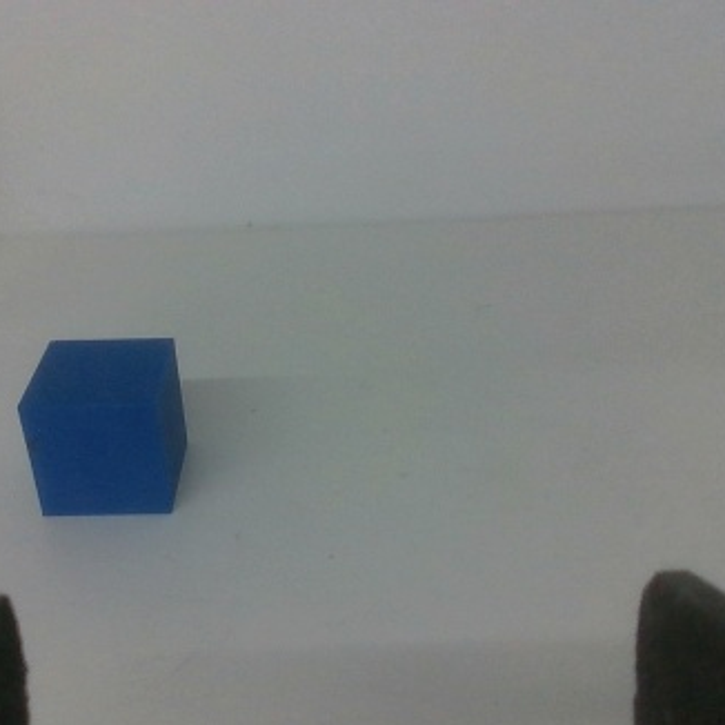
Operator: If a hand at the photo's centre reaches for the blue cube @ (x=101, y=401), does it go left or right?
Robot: left
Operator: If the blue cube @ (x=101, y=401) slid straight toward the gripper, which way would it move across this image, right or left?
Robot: right
